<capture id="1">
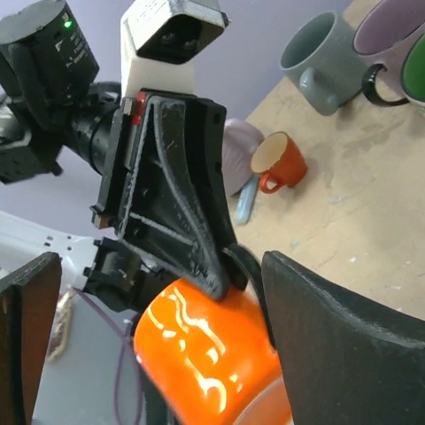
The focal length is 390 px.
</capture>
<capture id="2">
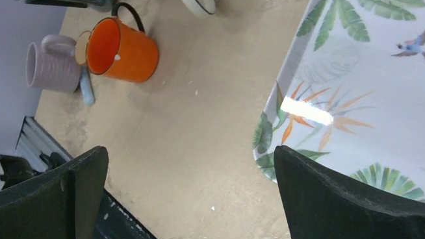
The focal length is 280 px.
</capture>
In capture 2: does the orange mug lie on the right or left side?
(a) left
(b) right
a
